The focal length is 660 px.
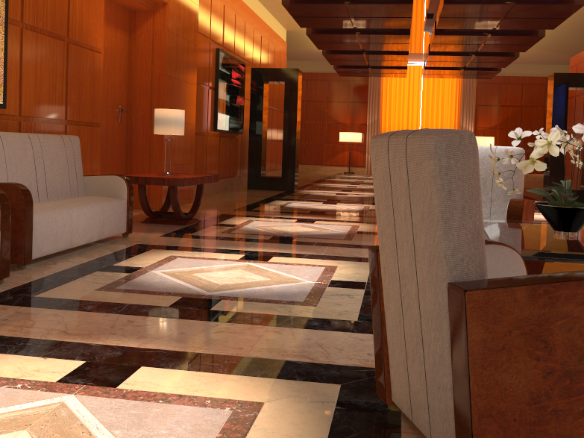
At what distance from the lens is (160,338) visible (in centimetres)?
310

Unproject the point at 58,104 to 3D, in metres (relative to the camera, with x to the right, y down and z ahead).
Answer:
(-2.23, -1.10, 6.27)

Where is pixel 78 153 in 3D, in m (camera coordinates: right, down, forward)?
(-1.96, -0.60, 6.05)

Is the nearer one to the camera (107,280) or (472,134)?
(472,134)

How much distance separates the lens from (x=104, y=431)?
2.11m

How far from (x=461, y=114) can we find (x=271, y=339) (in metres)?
21.9

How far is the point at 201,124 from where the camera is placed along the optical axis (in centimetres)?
1078

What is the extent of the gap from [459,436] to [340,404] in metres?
0.71

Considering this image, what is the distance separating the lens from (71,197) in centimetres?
586

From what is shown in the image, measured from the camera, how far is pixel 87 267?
472cm

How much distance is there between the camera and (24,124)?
5744 millimetres

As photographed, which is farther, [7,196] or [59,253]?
[59,253]

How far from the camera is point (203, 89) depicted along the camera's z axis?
10810 mm

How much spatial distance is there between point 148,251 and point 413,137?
400 cm

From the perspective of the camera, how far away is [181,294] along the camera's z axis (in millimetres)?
3995

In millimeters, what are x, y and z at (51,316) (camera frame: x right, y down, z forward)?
(-1221, 490, 3413)

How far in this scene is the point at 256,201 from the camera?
1082 centimetres

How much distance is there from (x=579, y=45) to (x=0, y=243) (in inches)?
745

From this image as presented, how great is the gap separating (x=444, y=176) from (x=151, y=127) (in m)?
7.51

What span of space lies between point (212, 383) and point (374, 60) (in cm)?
1578

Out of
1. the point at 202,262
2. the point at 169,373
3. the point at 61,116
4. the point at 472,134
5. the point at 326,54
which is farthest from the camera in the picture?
the point at 326,54

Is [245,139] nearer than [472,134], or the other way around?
[472,134]

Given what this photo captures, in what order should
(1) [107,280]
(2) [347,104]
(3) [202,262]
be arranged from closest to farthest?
(1) [107,280] → (3) [202,262] → (2) [347,104]
